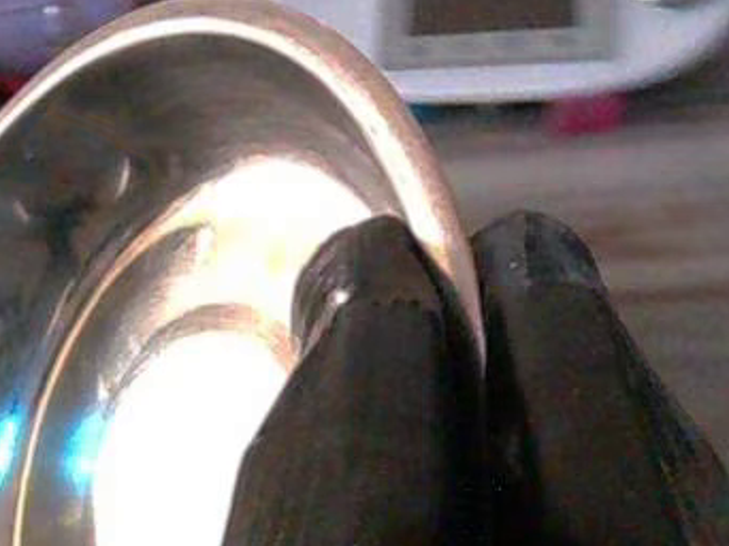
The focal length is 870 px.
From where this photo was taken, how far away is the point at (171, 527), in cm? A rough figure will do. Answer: 16 cm
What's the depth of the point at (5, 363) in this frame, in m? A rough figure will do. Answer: 0.18 m
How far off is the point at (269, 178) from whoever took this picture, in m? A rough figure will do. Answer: 0.16 m
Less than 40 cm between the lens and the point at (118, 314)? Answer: yes
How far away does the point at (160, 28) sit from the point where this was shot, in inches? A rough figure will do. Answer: 5 in
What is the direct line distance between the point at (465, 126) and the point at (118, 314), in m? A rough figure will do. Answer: 0.29 m
